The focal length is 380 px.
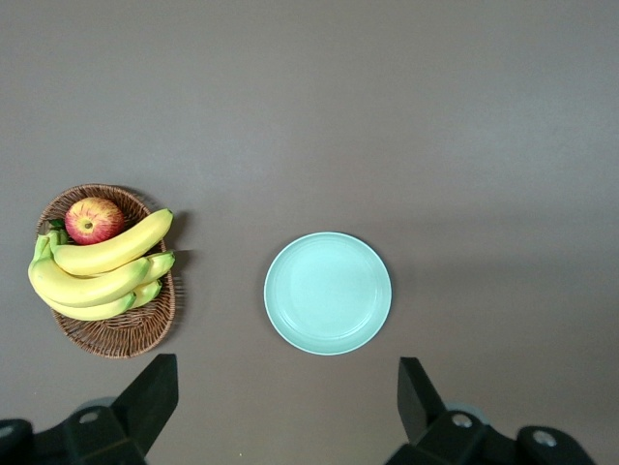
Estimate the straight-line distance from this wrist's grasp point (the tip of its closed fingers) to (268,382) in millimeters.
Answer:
509

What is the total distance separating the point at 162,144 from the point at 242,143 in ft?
0.411

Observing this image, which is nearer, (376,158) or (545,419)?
(376,158)

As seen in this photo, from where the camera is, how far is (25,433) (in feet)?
0.319

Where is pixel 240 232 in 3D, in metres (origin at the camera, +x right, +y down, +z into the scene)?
(-0.116, -0.007, 0.601)

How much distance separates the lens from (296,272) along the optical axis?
1.978 ft

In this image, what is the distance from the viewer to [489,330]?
0.611m

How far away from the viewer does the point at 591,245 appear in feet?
1.931

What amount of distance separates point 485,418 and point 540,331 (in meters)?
0.173

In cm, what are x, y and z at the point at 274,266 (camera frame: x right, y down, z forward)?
(-6.0, 4.7, 58.5)

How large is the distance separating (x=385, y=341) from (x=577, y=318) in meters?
0.314

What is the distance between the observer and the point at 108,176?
0.594 m

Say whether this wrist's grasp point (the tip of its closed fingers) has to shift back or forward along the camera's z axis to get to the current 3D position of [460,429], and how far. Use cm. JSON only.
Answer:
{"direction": "back", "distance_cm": 6.4}

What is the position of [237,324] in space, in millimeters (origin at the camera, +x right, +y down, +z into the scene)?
(-125, 145, 622)

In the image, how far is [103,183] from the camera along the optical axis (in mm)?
596

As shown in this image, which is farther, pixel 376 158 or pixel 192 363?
pixel 192 363

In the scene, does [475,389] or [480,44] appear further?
[475,389]

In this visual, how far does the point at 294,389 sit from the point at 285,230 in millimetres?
273

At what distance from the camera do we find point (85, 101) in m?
0.578

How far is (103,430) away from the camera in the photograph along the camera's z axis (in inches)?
3.93

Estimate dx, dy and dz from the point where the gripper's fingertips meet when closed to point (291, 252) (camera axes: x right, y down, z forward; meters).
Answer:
(-0.023, -0.038, 0.426)

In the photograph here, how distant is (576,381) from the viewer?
2.025 ft

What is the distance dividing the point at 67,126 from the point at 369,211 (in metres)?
0.495

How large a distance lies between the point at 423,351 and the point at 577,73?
0.486 metres

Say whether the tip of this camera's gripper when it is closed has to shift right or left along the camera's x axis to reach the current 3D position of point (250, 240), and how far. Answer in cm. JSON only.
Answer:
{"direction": "left", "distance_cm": 9.0}
